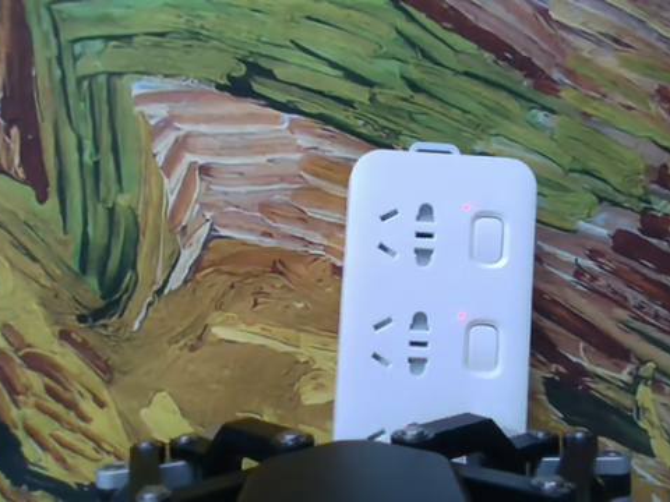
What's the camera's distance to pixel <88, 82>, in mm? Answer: 272 mm
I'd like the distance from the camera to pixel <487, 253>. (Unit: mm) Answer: 243 mm
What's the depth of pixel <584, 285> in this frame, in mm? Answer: 271 mm
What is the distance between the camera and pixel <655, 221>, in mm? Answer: 272 mm
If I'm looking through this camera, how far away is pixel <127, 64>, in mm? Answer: 273 mm
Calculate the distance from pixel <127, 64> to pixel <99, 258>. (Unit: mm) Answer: 83 mm
